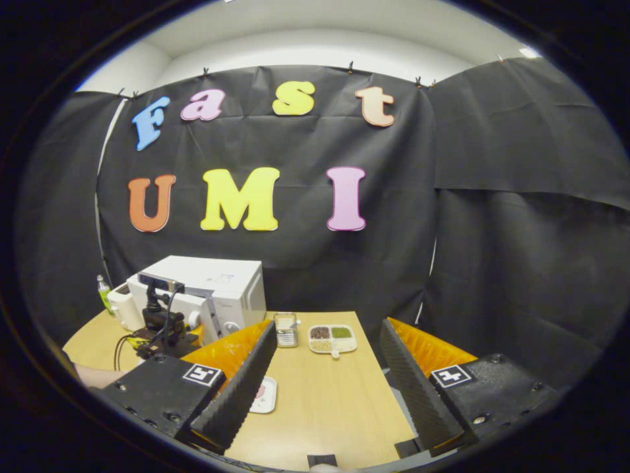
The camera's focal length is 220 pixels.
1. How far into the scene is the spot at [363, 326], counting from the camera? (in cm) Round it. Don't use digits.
Ninety-eight centimetres
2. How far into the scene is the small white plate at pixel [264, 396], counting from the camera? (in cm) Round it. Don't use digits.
Thirty-six centimetres
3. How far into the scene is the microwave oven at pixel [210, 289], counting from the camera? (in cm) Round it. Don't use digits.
Fifty centimetres
